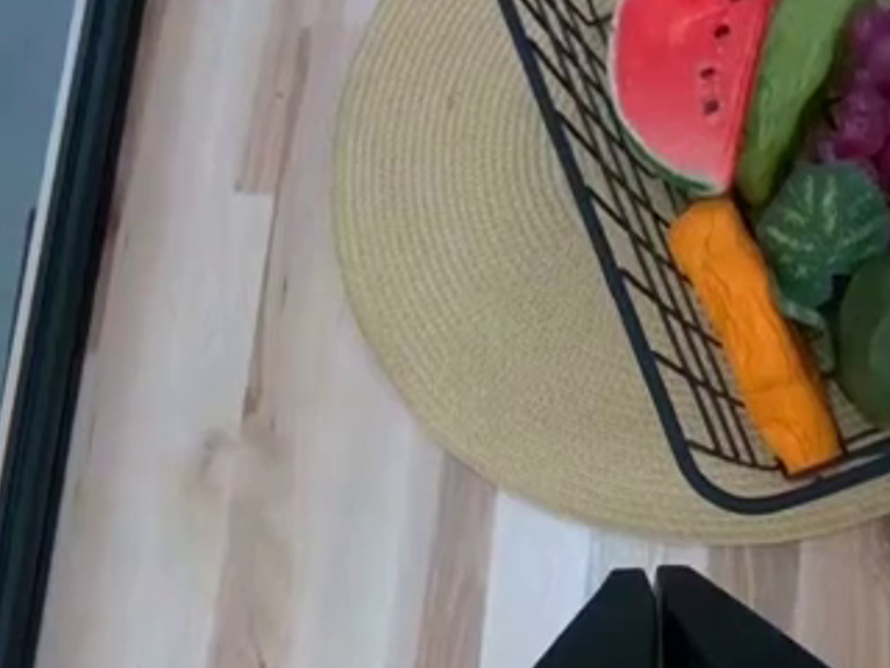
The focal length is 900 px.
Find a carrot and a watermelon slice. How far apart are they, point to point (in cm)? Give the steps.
Carrot: pixel (718, 260), depth ≈ 36.0 cm
Watermelon slice: pixel (696, 6), depth ≈ 36.0 cm
Difference across the image ≈ 10.3 cm
Depth difference = 36.0 − 36.0 = 0.0 cm
Total distance = √(difference across the image² + depth difference²) = √(10.3² + 0.0²) = 10.3 cm
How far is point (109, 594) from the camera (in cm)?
43.5
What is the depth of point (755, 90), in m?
0.354
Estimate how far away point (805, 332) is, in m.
0.368
